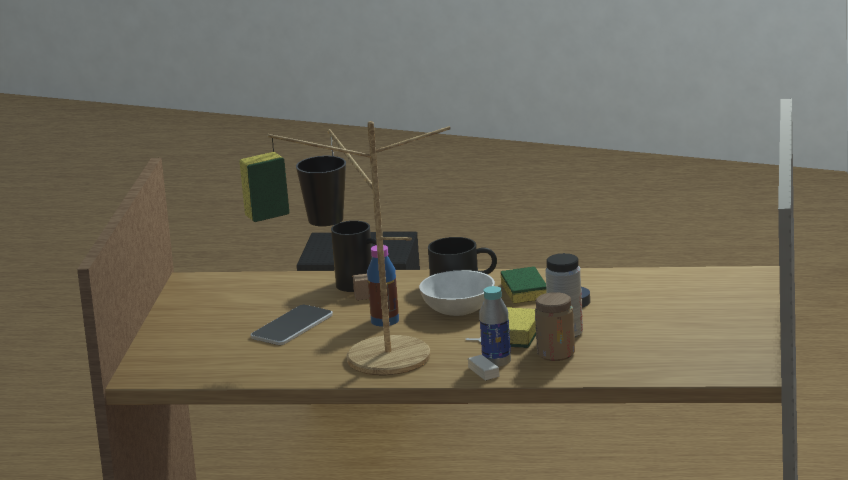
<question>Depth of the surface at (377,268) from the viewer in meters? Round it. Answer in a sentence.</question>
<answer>The estimated depth of the surface at (377,268) from the camera is 4.7m.</answer>
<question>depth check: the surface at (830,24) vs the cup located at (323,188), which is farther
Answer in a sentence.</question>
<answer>Between the surface at (830,24) and the cup located at (323,188), the one lying at greater depth is the surface at (830,24).</answer>
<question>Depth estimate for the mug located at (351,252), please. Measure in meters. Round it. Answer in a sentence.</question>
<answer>The range from the camera to the mug located at (351,252) is 4.9m.</answer>
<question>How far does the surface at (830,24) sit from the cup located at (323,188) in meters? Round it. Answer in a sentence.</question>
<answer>In the real scene, the cup located at (323,188) and the surface at (830,24) are separated by 3.5m, point to point.</answer>
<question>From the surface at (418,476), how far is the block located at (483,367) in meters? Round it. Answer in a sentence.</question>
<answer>Measured in 3D, the distance from the surface at (418,476) to the block located at (483,367) is 1.7m.</answer>
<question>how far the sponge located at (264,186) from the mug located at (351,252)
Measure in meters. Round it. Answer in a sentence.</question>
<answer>Taking depth into account, the sponge located at (264,186) and the mug located at (351,252) are 0.5m apart.</answer>
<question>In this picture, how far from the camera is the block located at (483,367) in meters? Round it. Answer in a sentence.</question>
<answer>In camera coordinates, the block located at (483,367) has a depth of 4.5m.</answer>
